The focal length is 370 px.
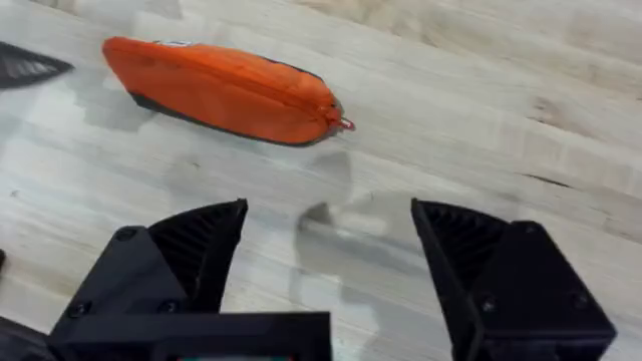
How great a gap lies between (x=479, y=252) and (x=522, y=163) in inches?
12.24

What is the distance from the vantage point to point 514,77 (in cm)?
40.2

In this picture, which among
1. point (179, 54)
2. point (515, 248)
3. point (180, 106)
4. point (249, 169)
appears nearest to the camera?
point (515, 248)

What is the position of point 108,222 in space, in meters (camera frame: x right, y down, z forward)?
(-0.249, 0.054, 0.421)

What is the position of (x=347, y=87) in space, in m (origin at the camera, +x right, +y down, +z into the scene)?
(0.025, -0.098, 0.412)

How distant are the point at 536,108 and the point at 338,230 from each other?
25.3 centimetres

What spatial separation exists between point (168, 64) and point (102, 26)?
17.5 cm

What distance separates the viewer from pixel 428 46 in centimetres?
40.9

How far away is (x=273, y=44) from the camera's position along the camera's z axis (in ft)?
1.376

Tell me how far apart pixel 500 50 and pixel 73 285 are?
1.799 feet

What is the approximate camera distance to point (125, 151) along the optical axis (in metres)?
0.424

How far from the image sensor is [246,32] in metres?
0.422

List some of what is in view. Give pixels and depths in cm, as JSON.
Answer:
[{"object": "bag", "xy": [222, 88], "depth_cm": 33.3}]

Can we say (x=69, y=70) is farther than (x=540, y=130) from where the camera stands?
Yes

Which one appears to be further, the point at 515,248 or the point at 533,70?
the point at 533,70

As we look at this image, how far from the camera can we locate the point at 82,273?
420 millimetres

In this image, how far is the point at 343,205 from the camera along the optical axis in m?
0.406

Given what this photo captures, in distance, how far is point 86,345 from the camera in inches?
3.82
